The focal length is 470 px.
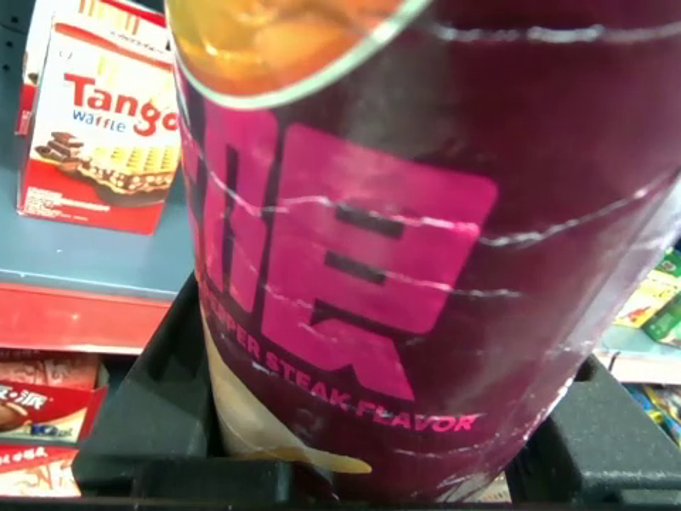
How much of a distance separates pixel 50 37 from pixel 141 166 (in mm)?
88

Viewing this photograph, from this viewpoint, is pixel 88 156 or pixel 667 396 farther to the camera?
pixel 667 396

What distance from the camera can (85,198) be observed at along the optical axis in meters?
0.31

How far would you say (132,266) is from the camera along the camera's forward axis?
0.32m

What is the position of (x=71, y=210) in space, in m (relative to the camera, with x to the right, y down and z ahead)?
(-0.184, -0.031, 0.309)

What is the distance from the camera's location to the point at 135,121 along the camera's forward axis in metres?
0.29

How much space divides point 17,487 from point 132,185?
1.067 feet

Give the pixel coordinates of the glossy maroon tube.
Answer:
(437, 284)

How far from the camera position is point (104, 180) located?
304mm

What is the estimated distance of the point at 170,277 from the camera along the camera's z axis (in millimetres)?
326

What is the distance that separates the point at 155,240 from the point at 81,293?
7.9 centimetres

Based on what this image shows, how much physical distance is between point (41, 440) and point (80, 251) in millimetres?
289

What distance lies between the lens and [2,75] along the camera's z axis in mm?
410

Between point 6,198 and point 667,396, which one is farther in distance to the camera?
point 667,396

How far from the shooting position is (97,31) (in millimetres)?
256

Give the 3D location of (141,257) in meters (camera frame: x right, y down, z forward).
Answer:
(-0.143, 0.001, 0.326)

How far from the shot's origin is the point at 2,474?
41.6 cm

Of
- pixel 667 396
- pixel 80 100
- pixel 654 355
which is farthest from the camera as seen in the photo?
pixel 667 396
